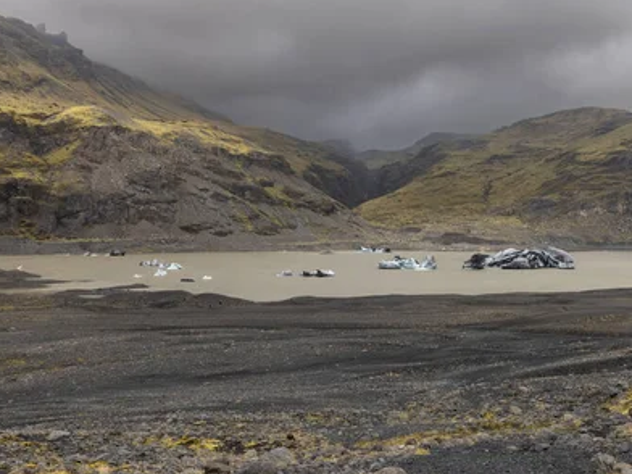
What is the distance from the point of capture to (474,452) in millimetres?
8592

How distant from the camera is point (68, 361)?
20.1 m

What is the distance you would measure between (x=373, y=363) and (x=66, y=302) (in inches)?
1040

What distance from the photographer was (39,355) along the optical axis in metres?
21.2

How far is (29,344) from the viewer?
2368 cm

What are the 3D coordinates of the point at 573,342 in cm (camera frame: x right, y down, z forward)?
(900, 371, 2101)

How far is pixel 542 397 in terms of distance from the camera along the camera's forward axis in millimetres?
12898

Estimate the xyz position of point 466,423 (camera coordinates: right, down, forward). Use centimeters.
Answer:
(273, 336, 1099)

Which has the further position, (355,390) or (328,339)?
(328,339)

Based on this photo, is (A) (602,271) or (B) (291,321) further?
(A) (602,271)

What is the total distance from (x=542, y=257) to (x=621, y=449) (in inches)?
2674

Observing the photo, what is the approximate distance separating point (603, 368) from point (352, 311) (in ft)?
58.8

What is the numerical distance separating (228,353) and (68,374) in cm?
492

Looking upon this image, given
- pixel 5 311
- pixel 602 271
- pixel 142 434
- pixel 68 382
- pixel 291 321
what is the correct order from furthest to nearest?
pixel 602 271, pixel 5 311, pixel 291 321, pixel 68 382, pixel 142 434

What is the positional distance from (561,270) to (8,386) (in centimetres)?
6408

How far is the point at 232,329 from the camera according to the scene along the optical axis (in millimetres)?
26433

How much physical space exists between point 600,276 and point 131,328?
49019 mm

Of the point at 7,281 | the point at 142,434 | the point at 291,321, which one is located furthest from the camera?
the point at 7,281

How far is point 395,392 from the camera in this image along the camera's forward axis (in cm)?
1488

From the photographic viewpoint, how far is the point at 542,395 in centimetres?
1306

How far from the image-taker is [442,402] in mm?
13417

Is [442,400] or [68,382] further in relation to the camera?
[68,382]

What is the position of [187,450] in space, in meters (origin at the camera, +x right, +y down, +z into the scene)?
(-2.06, 3.45, 10.14)
